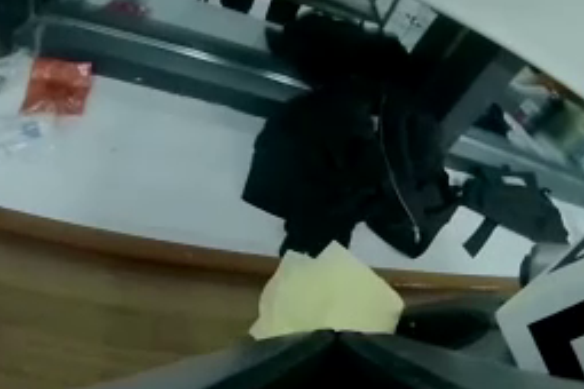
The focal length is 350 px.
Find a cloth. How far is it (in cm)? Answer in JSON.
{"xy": [326, 296], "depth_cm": 18.6}
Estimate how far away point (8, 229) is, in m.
0.140
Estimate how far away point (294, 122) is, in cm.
60.5
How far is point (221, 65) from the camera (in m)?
0.679
